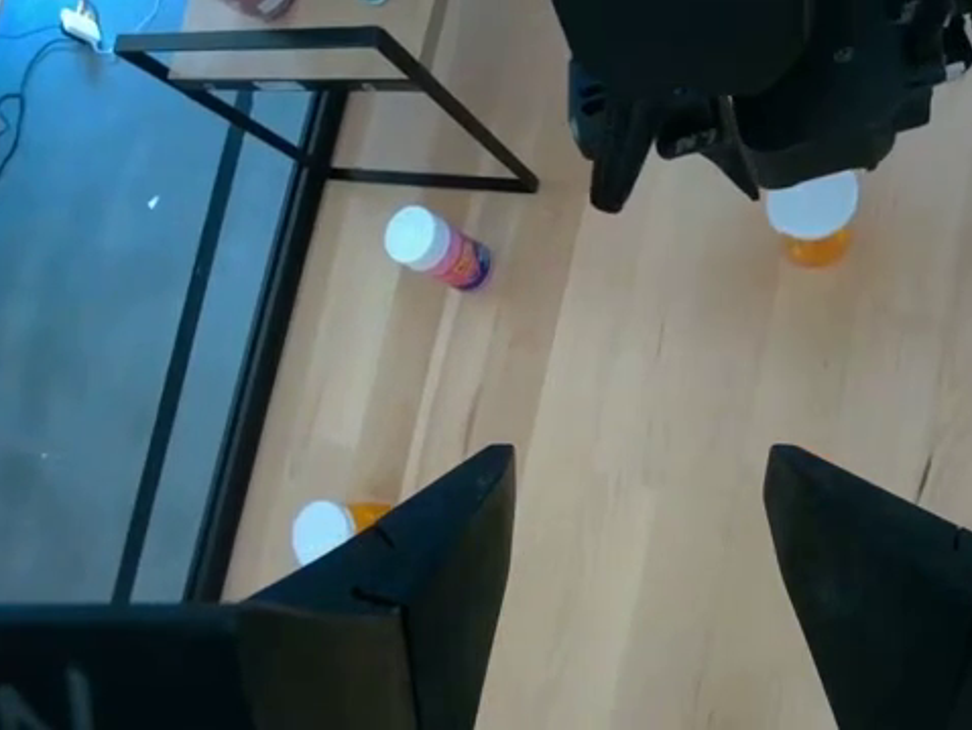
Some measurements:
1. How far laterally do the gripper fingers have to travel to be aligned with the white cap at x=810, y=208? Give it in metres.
Roughly 0.112 metres to the right for the white cap at x=810, y=208.
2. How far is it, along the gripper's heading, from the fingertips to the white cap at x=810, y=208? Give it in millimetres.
Approximately 261 millimetres.
